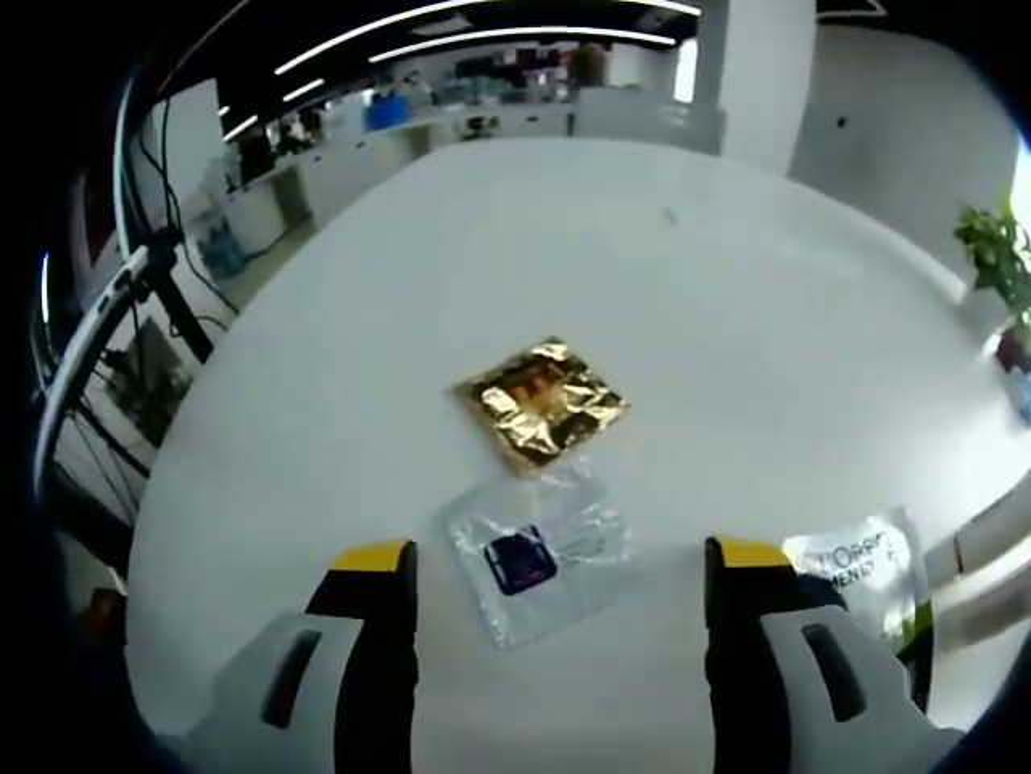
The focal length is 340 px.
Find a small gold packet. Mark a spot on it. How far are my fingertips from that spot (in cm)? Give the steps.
Where the fingertips would meet: pixel (542, 529), depth ≈ 12.4 cm
Small gold packet: pixel (542, 399), depth ≈ 16.5 cm
Forward = object depth - fingertip depth = 16.5 - 12.4 = 4.1 cm
Right of the fingertips ≈ -0.1 cm
Down from the fingertips ≈ -5.0 cm
Total distance = √(forward² + right² + down²) = √(4.1² + (-0.1)² + (-5.0)²) = 6.5 cm
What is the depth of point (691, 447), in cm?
14.9
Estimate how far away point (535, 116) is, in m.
1.501
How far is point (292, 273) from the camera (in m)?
0.276
